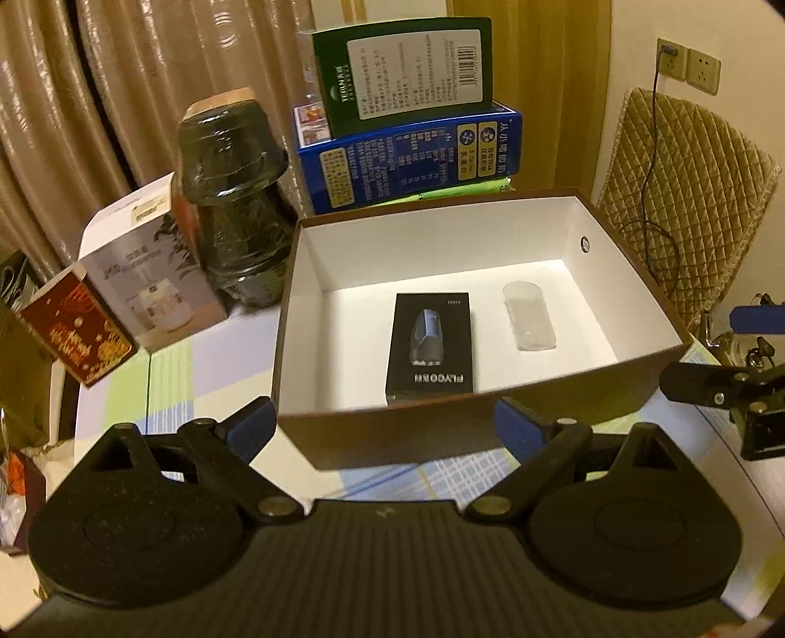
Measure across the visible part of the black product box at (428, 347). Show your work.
Physical size ≈ 7.8 cm
Opposite edges: (390, 348), (471, 346)
Apparent size = √((471 − 390)² + (348 − 346)²) = 81 px
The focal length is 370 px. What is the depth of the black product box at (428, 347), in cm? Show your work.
Depth = focal length × physical size ÷ apparent size = 370 × 7.8 ÷ 81 = 35.6 cm
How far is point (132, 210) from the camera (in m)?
0.341
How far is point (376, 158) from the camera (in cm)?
39.1
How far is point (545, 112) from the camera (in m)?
0.668
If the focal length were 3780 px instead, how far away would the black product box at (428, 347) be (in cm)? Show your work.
Depth = focal length × physical size ÷ apparent size = 3780 × 7.8 ÷ 81 = 364.0 cm
